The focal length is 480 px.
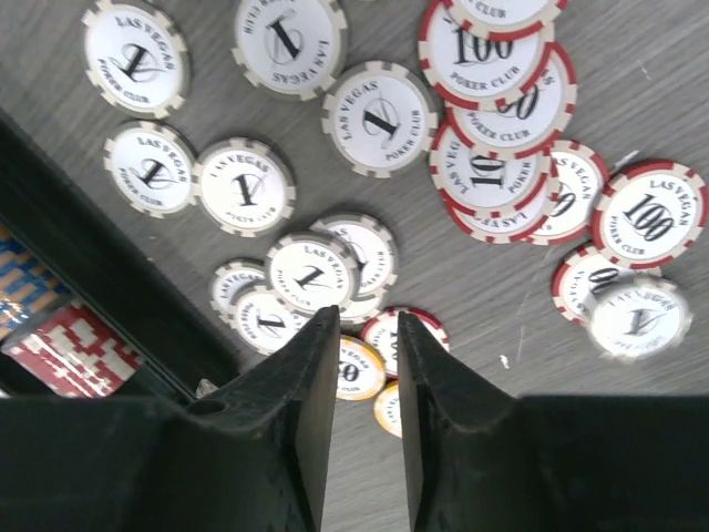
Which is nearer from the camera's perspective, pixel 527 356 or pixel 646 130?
pixel 646 130

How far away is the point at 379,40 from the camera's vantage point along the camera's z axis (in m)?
0.155

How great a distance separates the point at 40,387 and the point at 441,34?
0.245 metres

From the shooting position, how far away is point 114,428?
0.110ft

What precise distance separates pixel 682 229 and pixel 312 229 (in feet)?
0.444

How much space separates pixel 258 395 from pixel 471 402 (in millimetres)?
35

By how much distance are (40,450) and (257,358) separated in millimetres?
209

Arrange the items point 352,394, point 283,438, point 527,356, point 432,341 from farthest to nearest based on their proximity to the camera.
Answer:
point 352,394 > point 527,356 > point 432,341 > point 283,438

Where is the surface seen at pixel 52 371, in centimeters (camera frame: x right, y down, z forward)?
(-11.8, 4.2, 19.2)

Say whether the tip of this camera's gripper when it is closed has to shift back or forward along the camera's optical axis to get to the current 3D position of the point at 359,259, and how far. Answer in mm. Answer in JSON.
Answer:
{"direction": "forward", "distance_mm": 42}

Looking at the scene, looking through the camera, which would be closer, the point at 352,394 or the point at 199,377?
the point at 199,377

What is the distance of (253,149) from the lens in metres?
0.177

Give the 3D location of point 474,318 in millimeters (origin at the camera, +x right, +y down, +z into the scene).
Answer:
(52, 23, 204)

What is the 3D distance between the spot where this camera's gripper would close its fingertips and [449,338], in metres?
0.075

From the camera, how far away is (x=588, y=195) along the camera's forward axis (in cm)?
16.5

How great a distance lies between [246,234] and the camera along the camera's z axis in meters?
0.196

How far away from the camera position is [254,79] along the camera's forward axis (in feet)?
0.543

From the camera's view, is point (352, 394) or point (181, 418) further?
point (352, 394)

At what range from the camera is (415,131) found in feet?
0.539

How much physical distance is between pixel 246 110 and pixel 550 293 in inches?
5.41

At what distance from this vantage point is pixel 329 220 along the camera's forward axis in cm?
18.5

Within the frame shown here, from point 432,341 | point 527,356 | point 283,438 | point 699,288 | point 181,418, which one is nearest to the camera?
point 181,418

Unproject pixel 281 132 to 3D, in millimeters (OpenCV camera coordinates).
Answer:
(-26, -49, 176)

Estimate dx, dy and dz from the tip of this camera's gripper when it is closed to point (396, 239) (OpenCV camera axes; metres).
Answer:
(0.013, -0.028, 0.041)

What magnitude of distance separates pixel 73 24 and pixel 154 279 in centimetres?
10.3

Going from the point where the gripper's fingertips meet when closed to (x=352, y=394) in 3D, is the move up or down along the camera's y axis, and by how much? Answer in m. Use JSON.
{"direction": "down", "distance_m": 0.045}

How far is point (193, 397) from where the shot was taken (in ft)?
0.674
